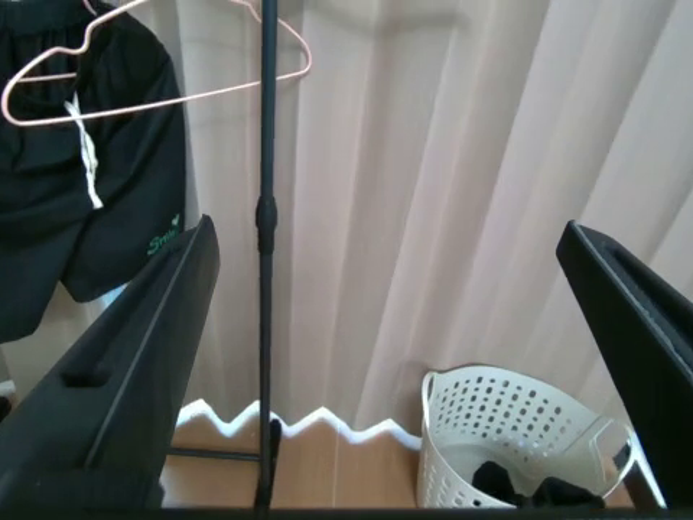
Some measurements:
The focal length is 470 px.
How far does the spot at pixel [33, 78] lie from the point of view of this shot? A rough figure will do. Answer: 594 millimeters
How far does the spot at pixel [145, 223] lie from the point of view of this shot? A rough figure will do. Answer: 828 millimeters
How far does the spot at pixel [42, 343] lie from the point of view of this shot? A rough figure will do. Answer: 1192 millimeters
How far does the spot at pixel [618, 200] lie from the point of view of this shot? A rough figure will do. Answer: 876 millimeters
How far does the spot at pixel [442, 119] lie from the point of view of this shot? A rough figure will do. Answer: 805 millimeters
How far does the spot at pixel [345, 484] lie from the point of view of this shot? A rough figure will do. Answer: 1231 millimeters
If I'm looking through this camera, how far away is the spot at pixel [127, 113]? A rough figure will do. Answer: 715 millimeters
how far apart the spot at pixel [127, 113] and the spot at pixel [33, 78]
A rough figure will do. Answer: 137 millimeters
